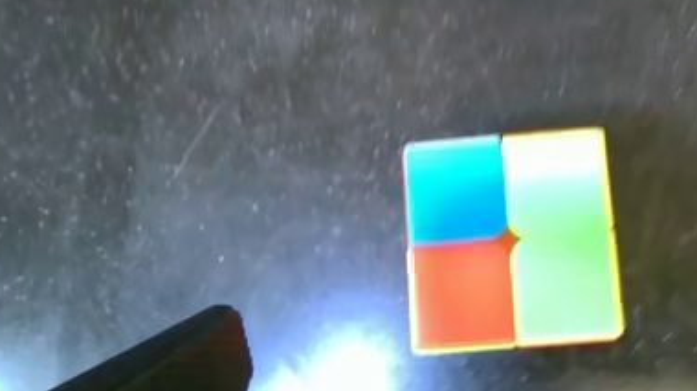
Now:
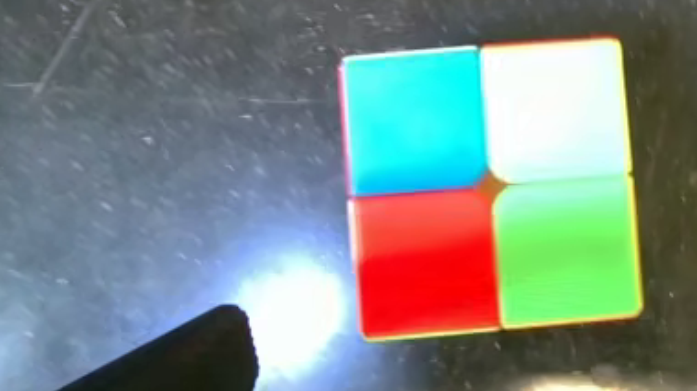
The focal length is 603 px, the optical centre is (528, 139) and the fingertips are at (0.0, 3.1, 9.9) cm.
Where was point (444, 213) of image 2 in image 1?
[476, 259]
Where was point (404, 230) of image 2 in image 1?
[447, 271]
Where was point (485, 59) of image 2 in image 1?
[505, 145]
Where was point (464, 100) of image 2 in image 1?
[491, 175]
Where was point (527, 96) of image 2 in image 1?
[534, 172]
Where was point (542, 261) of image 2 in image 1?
[546, 293]
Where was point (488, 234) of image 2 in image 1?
[507, 274]
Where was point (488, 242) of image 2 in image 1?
[507, 279]
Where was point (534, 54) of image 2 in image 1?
[540, 140]
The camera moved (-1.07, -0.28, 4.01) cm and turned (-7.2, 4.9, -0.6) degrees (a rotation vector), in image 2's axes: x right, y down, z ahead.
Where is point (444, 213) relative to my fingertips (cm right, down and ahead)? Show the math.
In image 1: (476, 259)
Lens distortion: small
Corrected for the turn = (476, 259) rotated by (7.2, -4.9, 0.6) degrees = (424, 182)
Disparity in y = 182 - 213 = -31 px
Pixels from centre = 182 - 139 = 43 px
Depth = (focal length × move down - pixels from centre × move ahead) / disparity = (603 × (-0.28) - 43 × 4.01) / (-31) = (-168.84 - 172.43) / (-31) = -341.27 / (-31) = 11.0 cm
Right of the camera = (x - centre x) × depth / focal length = (444 - 528) × 11.0 / 603 = -1.5 cm
Down from the camera = (y - centre y) × depth / focal length = (213 - 139) × 11.0 / 603 = 1.3 cm
Offset = (right, down, depth) - fingertips = (-1.5, 1.3, 11.0) - (0.0, 3.1, 9.9) = (-1.5, -1.8, 1.1) cm
Is that point where the fingertips would close? no
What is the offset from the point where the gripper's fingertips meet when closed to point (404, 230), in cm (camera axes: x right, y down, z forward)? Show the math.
In image 1: (447, 271)
Lens distortion: small
Corrected for the turn = (447, 271) rotated by (7.2, -4.9, 0.6) degrees = (395, 194)
Disparity in y = 194 - 230 = -36 px
Pixels from centre = 194 - 139 = 55 px
Depth = (focal length × move down - pixels from centre × move ahead) / disparity = (603 × (-0.28) - 55 × 4.01) / (-36) = (-168.84 - 220.55) / (-36) = -389.39 / (-36) = 10.8 cm
Right of the camera = (x - centre x) × depth / focal length = (404 - 528) × 10.8 / 603 = -2.2 cm
Down from the camera = (y - centre y) × depth / focal length = (230 - 139) × 10.8 / 603 = 1.6 cm
Offset = (right, down, depth) - fingertips = (-2.2, 1.6, 10.8) - (0.0, 3.1, 9.9) = (-2.2, -1.5, 0.9) cm
Is that point where the fingertips would close? maybe
